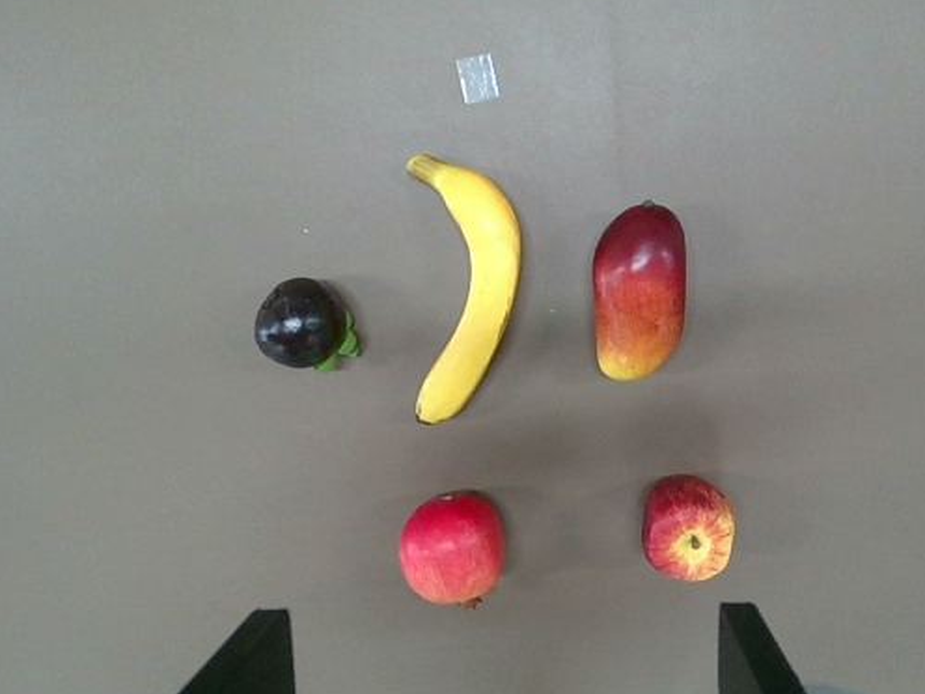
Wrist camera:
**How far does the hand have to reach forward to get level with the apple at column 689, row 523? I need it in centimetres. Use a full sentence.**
The remaining forward travel before the fingers are even with the apple at column 689, row 523 is 33.0 cm.

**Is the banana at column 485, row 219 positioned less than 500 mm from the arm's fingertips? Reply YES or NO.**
YES.

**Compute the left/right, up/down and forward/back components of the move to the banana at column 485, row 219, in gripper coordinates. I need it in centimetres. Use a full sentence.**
You'd move 3.7 cm to the left, 12.1 cm up and 33.2 cm forward.

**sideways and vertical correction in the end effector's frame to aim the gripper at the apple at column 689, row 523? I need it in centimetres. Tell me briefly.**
Move 10.2 cm to the right and 8.7 cm down.

